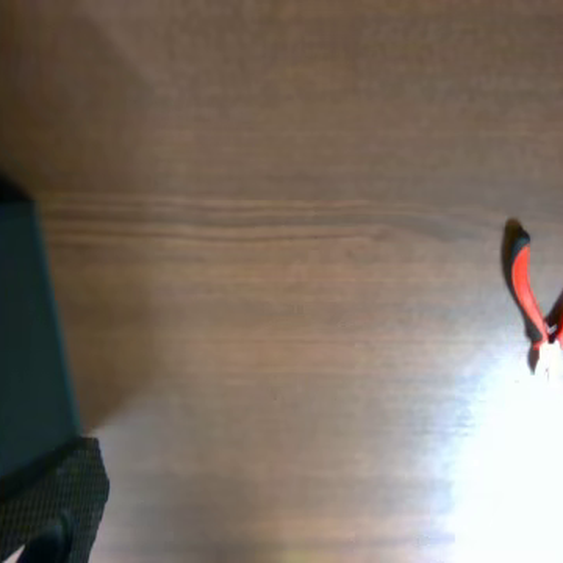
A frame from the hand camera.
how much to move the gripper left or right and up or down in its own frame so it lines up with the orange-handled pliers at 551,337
To line the gripper up with the orange-handled pliers at 551,337 in its own frame, it should move 5.4 in right and 4.3 in down.
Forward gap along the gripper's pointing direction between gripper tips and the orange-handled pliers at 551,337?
The forward offset of the orange-handled pliers at 551,337 from the gripper's fingertips along the gripper's axis is 9.1 in.
